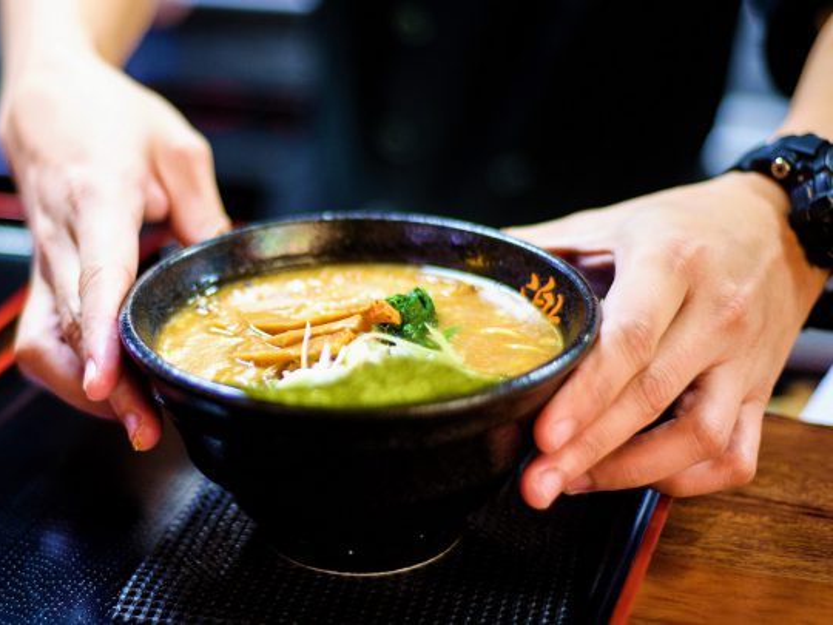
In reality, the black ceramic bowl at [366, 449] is 17.8 cm wide.
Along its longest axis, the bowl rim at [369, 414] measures 19.6 cm.
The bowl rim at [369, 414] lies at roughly 58.6 cm from the camera.
